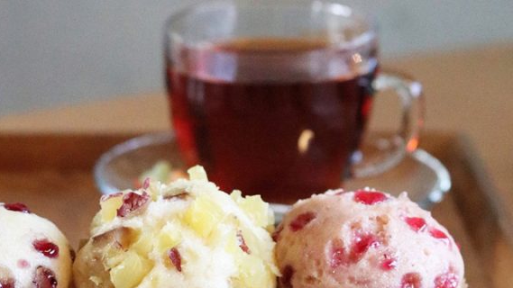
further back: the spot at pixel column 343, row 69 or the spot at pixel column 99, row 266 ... The spot at pixel column 343, row 69.
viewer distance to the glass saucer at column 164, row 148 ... 31.0 inches.
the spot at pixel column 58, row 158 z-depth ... 30.9 inches.
